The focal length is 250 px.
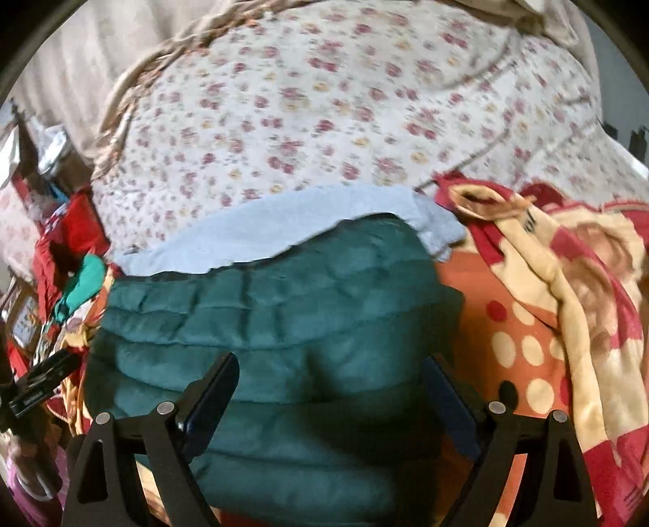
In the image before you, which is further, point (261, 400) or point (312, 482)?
point (261, 400)

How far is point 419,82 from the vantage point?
0.32 meters

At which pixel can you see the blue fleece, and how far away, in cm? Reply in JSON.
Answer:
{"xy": [264, 227], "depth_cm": 41.4}

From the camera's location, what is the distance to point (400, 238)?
0.19m

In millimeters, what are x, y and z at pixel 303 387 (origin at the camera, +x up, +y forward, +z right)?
(-67, 156, -15)

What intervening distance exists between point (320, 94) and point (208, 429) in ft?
1.62

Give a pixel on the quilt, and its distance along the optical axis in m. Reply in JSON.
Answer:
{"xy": [325, 101], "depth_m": 0.364}

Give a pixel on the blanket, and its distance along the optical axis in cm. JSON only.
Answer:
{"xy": [527, 324], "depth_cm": 21.3}

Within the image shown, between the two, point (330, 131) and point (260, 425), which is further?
point (330, 131)

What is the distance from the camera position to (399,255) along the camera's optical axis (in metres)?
0.19

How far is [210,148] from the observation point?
432 millimetres

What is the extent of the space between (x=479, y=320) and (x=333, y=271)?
17.2 cm

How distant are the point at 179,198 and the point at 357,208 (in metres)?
0.43

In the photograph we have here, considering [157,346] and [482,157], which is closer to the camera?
[157,346]

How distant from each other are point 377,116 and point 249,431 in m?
0.48

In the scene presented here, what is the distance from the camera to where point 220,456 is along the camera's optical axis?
134 millimetres

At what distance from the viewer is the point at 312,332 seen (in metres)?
0.17

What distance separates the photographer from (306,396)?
0.15 m

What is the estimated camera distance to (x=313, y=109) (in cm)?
37.3

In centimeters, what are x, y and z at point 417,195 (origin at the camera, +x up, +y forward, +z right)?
(13.7, 34.1, 13.5)
